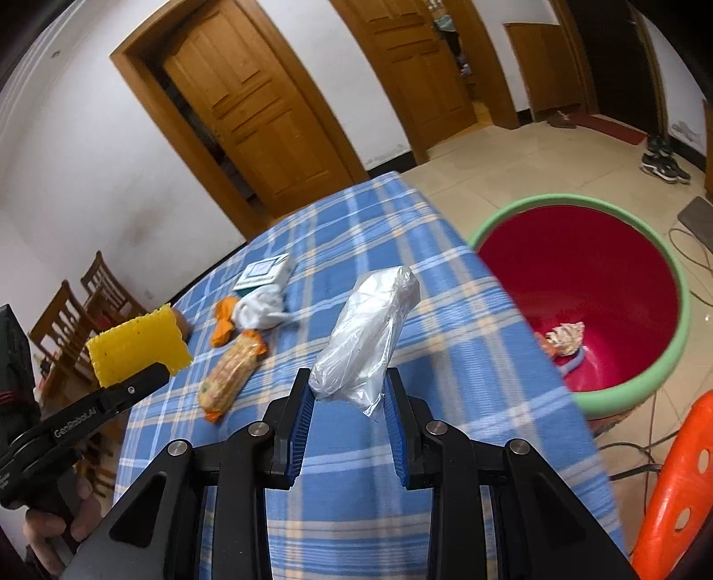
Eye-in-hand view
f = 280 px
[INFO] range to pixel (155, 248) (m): 1.75
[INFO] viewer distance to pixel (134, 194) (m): 1.43
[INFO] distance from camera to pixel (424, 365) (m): 0.18
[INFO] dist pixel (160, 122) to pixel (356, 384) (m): 2.03
